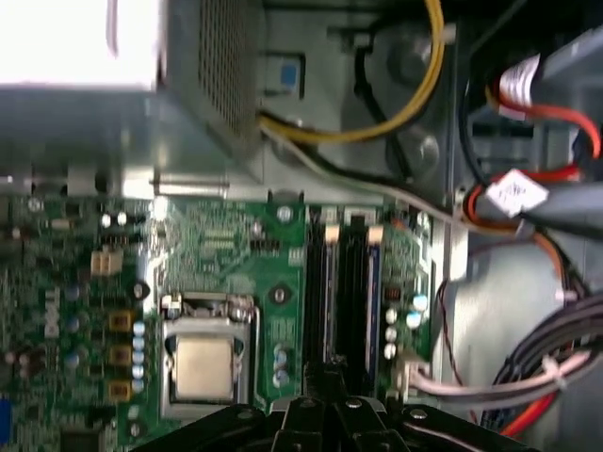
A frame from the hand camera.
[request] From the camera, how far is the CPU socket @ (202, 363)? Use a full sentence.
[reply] From the viewpoint of this photo, the CPU socket @ (202, 363) is 19.4 cm away.
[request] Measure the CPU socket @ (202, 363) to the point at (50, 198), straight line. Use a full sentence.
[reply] The actual distance between the CPU socket @ (202, 363) and the point at (50, 198) is close to 12.0 cm.
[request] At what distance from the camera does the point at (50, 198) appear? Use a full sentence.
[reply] Relative to the camera, the point at (50, 198) sits at a depth of 19.9 cm.
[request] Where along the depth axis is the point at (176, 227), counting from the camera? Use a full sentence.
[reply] From where the picture was taken, the point at (176, 227) is about 19.9 cm away.
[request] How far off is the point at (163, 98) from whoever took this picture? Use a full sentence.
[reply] The point at (163, 98) appears at a camera distance of 6.1 cm.
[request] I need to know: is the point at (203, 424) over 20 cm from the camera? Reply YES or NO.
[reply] NO
